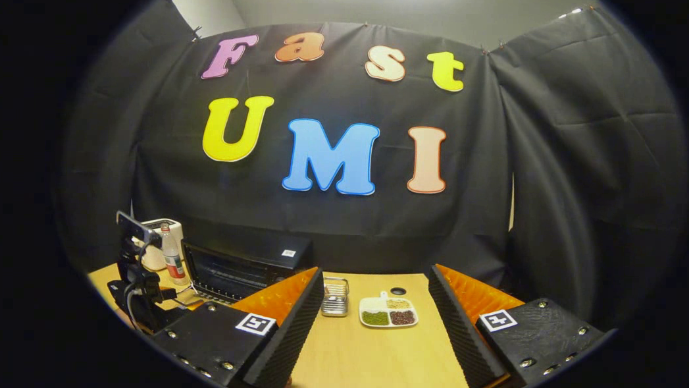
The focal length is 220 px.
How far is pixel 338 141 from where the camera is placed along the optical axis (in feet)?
2.335

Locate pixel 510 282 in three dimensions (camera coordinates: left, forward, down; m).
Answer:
(-0.671, 0.604, 0.447)

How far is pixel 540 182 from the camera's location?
1.680 feet

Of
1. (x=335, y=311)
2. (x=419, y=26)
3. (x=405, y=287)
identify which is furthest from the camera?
(x=419, y=26)

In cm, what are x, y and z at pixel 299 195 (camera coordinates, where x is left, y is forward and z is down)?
(15.8, 71.8, 0.6)

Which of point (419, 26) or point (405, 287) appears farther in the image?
point (419, 26)

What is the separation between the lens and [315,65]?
0.721 meters

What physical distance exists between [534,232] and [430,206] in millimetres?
435

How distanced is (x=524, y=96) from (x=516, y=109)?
84 mm

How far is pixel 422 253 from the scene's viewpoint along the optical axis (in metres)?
0.704

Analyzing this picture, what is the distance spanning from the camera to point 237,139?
724mm

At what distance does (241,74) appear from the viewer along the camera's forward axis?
728 millimetres

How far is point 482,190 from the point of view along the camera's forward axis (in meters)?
0.685

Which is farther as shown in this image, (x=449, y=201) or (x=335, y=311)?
(x=449, y=201)

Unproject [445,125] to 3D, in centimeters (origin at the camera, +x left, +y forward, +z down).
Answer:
(-38.8, 70.8, -30.1)

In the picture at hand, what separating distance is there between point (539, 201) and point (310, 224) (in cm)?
83.6

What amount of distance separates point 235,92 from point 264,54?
256 mm

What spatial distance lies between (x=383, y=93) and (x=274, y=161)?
1.653 feet

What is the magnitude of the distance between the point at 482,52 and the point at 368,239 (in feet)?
4.094

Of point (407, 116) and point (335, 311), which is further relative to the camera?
point (407, 116)

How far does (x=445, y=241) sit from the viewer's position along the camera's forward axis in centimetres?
70.4

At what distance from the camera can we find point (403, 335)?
1.192ft

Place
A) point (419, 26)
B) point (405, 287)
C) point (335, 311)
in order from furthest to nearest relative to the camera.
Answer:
point (419, 26) > point (405, 287) > point (335, 311)
